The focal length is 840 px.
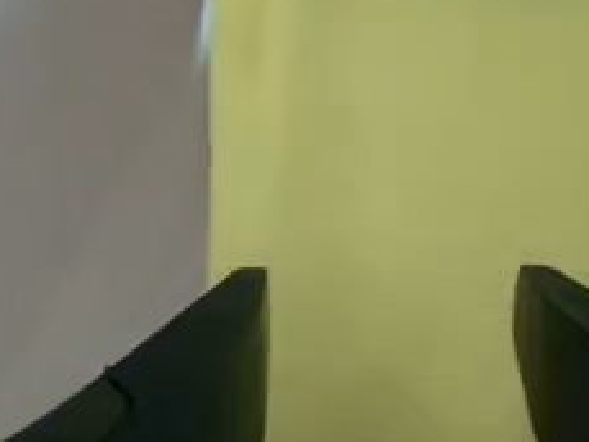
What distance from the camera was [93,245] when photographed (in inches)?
6.84

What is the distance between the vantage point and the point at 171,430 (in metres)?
0.065

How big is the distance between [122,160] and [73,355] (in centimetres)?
4.3

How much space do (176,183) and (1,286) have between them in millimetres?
41

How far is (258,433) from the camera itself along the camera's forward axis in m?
0.096

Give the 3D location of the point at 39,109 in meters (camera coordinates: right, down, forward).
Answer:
(-0.057, -0.025, 0.188)

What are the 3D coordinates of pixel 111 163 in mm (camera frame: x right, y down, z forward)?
(-39, -13, 181)

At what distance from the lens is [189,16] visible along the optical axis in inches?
7.62

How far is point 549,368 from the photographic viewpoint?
0.094 m

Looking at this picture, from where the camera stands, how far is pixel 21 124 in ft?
0.613

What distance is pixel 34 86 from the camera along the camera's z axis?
19.1 cm

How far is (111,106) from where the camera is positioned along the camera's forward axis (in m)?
0.186

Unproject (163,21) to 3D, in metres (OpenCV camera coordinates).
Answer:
(-0.031, -0.047, 0.194)

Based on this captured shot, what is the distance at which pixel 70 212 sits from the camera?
17.7cm
